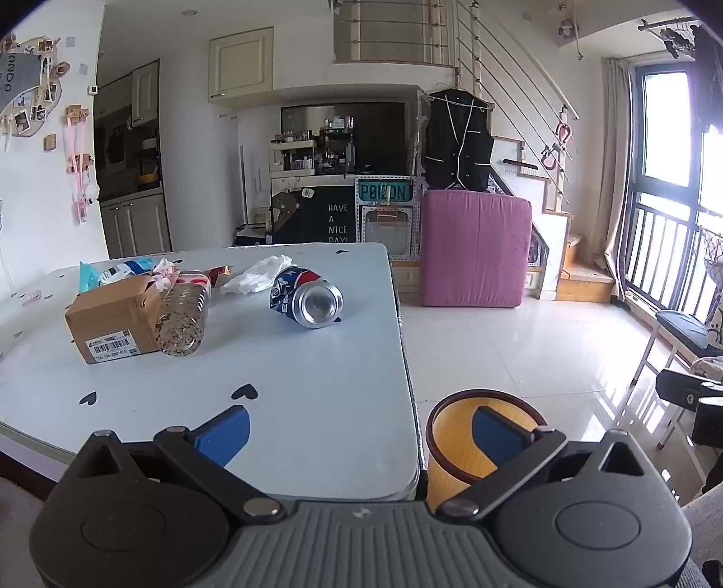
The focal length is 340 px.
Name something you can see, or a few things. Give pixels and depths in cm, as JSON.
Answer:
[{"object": "crumpled white tissue", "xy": [261, 273], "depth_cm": 60.3}, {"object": "crushed blue soda can", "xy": [307, 299], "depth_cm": 41.0}, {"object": "white table", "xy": [289, 389], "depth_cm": 32.2}, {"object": "cardboard box", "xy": [113, 318], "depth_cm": 33.6}, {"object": "orange waste bin", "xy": [455, 448], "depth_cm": 71.9}, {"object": "pink mattress", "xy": [474, 248], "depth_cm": 202.8}]

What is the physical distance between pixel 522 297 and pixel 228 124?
2660 mm

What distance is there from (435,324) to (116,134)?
342.5 centimetres

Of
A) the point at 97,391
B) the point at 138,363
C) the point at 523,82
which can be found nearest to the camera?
the point at 97,391

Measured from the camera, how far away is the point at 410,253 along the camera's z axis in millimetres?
2298

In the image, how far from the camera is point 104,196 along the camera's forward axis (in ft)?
7.76

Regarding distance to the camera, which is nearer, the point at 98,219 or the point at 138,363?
the point at 138,363

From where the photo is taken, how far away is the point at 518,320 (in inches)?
81.39

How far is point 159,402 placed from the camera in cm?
29.8

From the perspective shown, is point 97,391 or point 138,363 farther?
point 138,363

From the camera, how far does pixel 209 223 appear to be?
7.301ft

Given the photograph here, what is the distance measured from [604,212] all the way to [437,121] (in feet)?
5.82

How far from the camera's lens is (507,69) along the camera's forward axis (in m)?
1.60

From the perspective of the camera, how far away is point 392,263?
7.658 feet

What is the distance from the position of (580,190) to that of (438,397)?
2407mm

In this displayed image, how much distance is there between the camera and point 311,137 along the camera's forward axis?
6.805 feet

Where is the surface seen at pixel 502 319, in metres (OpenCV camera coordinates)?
(0.934, -0.063, 2.086)

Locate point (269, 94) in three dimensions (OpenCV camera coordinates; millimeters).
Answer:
(-638, -1621, 1854)
